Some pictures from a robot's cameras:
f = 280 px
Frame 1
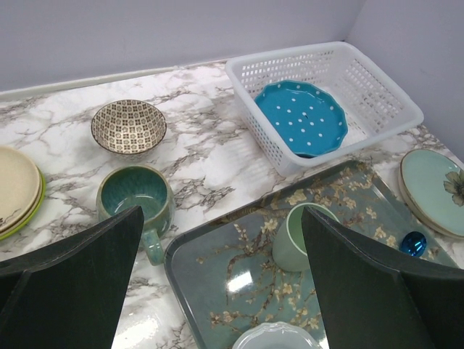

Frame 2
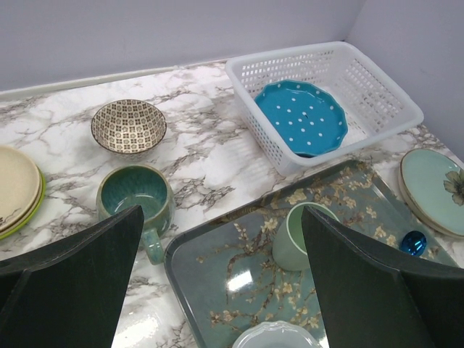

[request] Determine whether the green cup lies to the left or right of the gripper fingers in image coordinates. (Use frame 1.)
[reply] Left
